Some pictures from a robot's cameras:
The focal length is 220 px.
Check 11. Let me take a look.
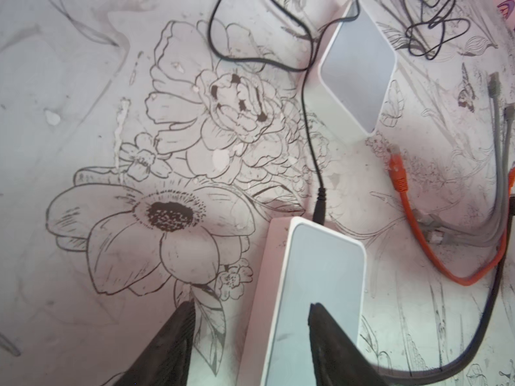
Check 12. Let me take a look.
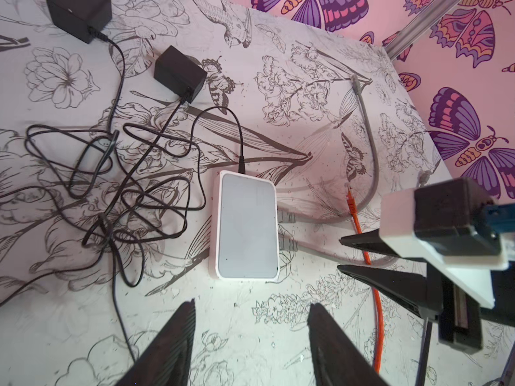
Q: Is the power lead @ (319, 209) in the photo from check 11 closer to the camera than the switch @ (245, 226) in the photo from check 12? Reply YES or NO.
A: YES.
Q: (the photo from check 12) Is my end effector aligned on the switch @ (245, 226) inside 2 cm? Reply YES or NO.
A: NO.
